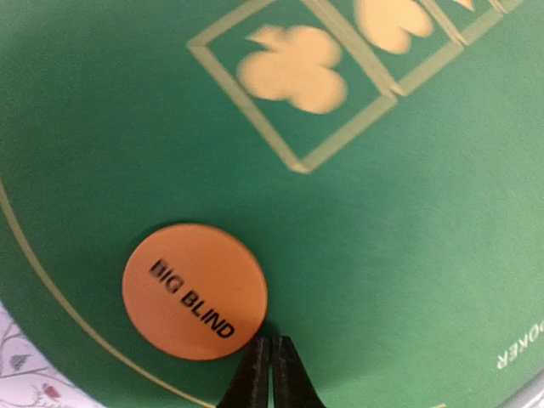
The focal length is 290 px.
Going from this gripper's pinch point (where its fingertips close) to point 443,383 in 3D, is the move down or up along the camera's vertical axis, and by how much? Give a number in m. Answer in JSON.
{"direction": "down", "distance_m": 0.038}

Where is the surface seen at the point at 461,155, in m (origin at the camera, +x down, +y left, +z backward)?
(-0.017, -0.074, -0.094)

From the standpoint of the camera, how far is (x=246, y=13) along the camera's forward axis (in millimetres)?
83

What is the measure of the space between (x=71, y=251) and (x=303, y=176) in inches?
3.37

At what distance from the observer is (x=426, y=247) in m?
0.096

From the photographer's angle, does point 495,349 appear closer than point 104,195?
No

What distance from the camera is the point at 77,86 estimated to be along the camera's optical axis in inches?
3.19

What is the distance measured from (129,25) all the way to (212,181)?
6.4cm

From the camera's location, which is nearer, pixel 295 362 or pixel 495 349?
pixel 295 362

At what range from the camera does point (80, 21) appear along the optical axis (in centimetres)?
7.8

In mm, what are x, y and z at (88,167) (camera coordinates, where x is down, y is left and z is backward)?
(-11, 61, -84)

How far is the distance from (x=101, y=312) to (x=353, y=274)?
0.092 m

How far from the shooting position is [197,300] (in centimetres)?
8.7

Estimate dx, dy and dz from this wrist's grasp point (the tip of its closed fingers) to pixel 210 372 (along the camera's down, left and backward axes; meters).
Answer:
(0.013, 0.023, -0.001)

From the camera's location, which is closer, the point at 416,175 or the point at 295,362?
the point at 295,362

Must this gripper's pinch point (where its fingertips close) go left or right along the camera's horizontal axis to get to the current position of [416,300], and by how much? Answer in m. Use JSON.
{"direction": "right", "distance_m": 0.057}

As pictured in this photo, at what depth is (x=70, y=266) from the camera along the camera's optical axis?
87 mm

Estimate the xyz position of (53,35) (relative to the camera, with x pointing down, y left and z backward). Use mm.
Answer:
(-64, 83, -77)

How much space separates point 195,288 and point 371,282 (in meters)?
0.060

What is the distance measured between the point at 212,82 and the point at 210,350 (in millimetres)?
88

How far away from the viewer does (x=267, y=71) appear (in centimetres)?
8.6

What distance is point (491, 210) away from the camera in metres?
0.098

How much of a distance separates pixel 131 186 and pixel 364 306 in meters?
0.090

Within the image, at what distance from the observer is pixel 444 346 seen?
0.102 meters

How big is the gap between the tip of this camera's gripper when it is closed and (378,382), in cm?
5.3
